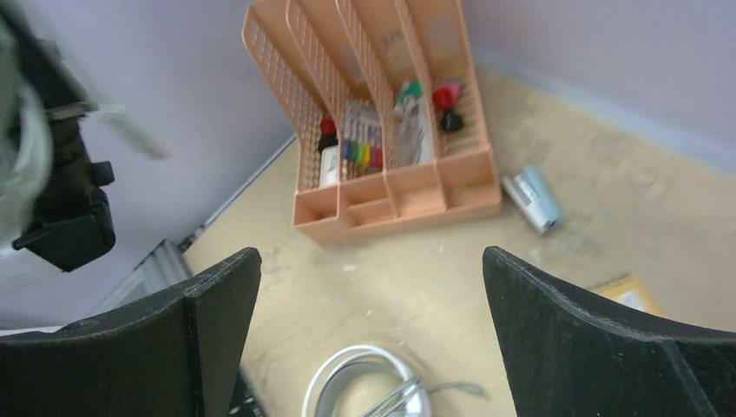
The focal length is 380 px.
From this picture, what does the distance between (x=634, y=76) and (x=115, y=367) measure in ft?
2.134

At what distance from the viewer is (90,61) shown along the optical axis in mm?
583

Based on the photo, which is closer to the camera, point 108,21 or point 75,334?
point 75,334

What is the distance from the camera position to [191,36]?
0.650 m

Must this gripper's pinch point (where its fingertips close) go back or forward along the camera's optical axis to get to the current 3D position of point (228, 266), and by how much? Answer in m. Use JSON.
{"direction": "back", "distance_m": 0.032}

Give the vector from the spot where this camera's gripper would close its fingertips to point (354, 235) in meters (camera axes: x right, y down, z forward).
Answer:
(-0.034, 0.021, 0.503)

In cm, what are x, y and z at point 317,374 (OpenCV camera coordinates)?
(-8.7, 24.0, 56.4)

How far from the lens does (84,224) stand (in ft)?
1.214

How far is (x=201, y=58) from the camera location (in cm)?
67.9

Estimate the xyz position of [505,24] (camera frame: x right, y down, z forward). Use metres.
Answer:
(0.220, -0.319, 0.629)

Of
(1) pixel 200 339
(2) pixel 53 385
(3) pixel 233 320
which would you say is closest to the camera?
(2) pixel 53 385

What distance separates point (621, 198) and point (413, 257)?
0.314 m

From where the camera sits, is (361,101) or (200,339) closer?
(200,339)

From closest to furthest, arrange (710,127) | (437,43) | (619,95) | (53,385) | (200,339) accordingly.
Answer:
1. (53,385)
2. (200,339)
3. (710,127)
4. (619,95)
5. (437,43)

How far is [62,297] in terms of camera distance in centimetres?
77.4

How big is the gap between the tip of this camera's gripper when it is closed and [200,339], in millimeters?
71

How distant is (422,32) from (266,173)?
426 mm

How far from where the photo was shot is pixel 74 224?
365mm

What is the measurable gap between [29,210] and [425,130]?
1.766 feet

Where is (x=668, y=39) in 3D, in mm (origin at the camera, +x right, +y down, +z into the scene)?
(351, -209, 445)

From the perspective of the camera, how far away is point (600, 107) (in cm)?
60.5

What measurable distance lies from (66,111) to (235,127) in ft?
1.642

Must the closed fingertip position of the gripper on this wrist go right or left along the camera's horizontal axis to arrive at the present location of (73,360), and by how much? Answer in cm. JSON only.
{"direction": "left", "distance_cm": 4.4}

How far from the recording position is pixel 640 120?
0.568 meters

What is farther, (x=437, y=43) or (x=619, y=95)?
(x=437, y=43)

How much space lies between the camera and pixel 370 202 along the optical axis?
0.613m

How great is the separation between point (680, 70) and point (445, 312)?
1.432 feet
